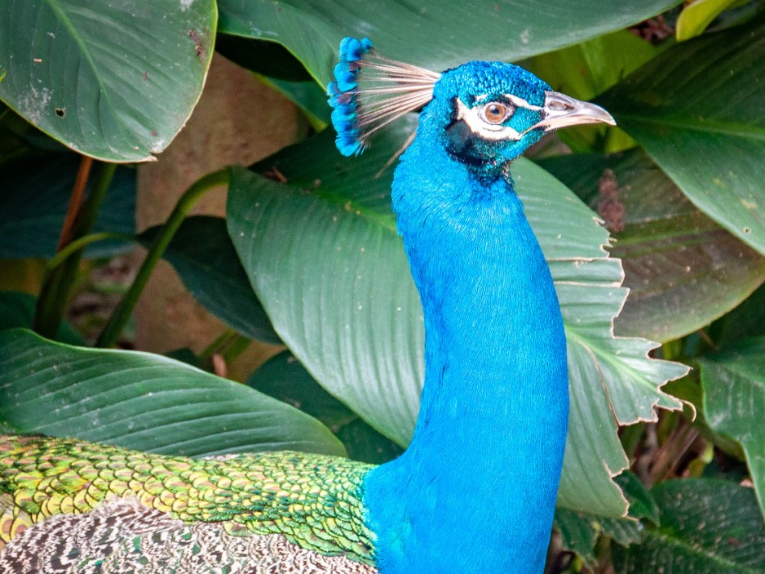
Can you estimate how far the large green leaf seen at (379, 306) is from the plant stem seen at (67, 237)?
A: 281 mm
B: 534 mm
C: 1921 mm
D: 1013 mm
A: 281 mm

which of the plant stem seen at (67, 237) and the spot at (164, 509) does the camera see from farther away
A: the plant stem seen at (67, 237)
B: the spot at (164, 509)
A: the plant stem seen at (67, 237)

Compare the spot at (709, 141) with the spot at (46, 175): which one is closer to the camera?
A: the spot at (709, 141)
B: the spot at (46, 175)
A: the spot at (709, 141)

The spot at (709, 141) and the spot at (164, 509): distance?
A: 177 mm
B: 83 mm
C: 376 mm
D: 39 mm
C: 376 mm

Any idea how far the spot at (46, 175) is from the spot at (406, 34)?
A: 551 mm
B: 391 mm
B: 391 mm

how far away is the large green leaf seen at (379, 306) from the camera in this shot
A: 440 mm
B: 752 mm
B: 752 mm

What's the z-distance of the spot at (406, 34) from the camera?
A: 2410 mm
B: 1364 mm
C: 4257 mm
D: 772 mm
D: 772 mm

